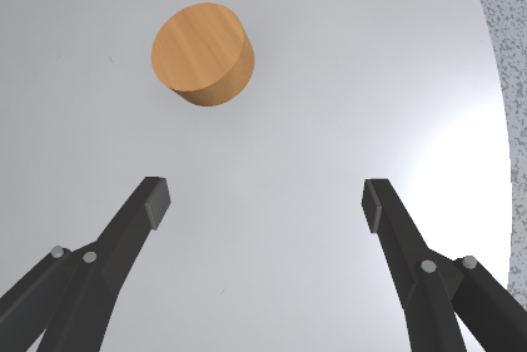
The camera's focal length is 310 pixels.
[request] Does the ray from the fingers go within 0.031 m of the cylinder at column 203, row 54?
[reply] no
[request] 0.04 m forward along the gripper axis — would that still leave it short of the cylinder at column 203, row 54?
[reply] no
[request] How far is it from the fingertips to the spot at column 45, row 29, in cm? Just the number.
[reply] 22.1
